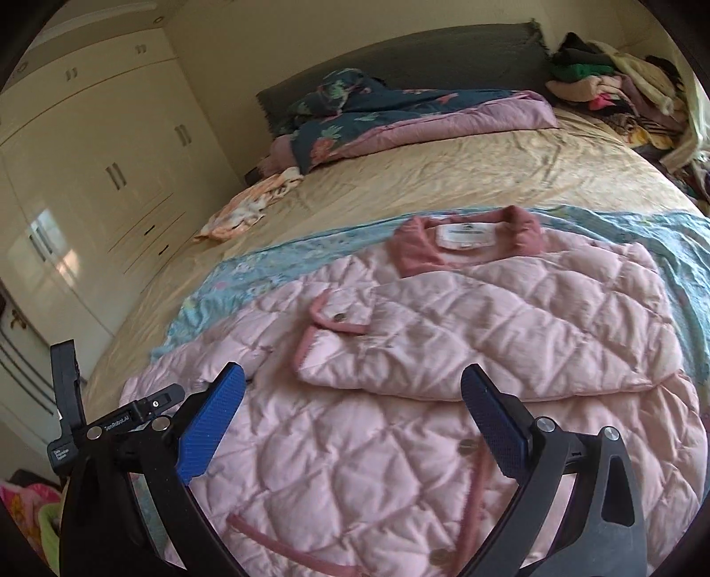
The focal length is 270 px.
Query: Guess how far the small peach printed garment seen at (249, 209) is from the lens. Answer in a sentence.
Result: The estimated depth of the small peach printed garment seen at (249, 209) from the camera is 98.1 cm.
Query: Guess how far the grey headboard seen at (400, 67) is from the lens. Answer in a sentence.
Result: The estimated depth of the grey headboard seen at (400, 67) from the camera is 129.2 cm.
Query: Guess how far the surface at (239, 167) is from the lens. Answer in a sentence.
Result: The estimated depth of the surface at (239, 167) from the camera is 237.3 cm.
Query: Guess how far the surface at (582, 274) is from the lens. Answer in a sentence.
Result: The estimated depth of the surface at (582, 274) from the camera is 22.2 cm.
